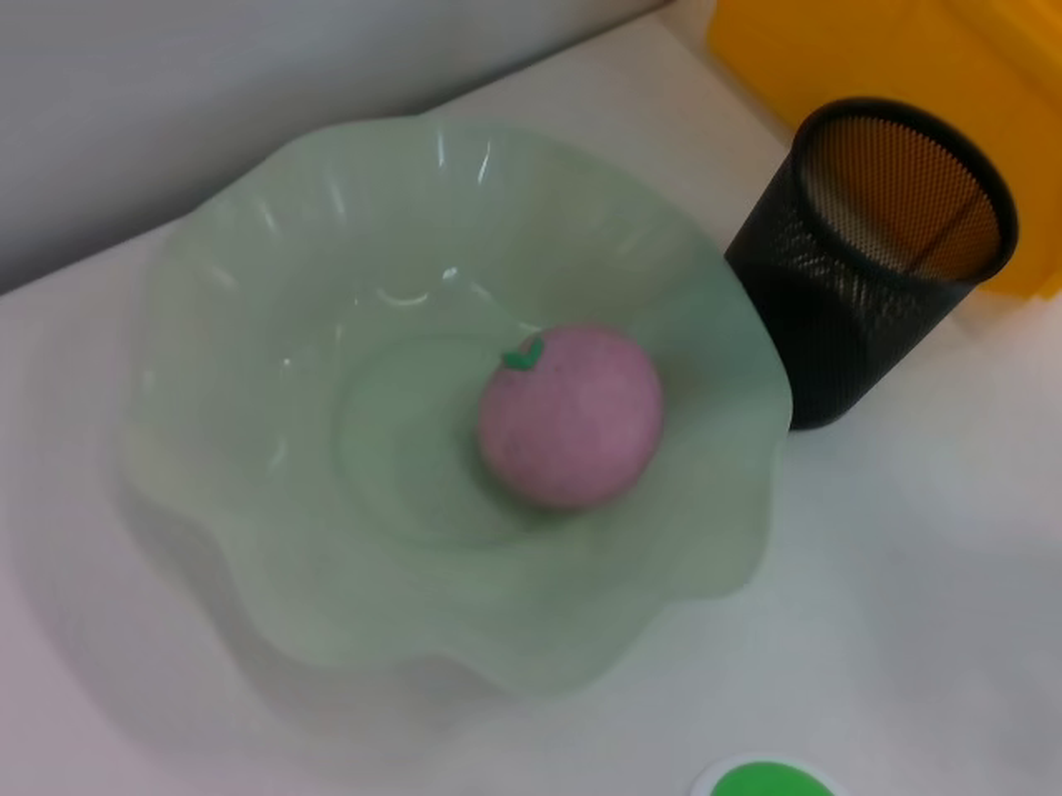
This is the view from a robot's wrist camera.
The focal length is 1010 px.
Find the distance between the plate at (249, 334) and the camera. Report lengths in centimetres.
35.8cm
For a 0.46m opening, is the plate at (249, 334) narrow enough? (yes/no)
yes
